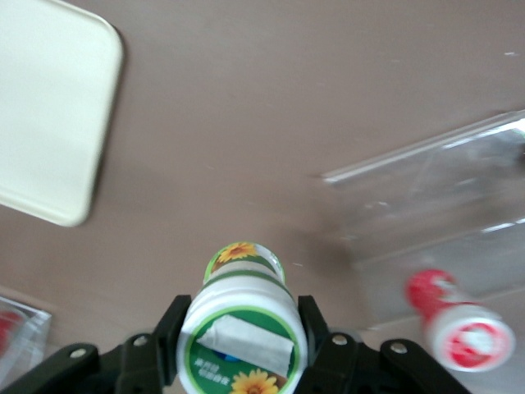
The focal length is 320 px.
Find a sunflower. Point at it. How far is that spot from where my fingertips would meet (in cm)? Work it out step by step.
Where the fingertips would meet: at (246, 306), depth ≈ 15.5 cm
Sunflower: at (257, 379), depth ≈ 12.7 cm
Forward = object depth − fingertip depth = 12.7 − 15.5 = -2.8 cm
Right of the fingertips ≈ 0.6 cm
Down from the fingertips ≈ 2.0 cm
Distance = √(forward² + right² + down²) = √((-2.8)² + 0.6² + 2.0²) = 3.5 cm
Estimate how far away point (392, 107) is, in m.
0.369
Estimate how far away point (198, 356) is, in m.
0.125
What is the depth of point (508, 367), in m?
0.452
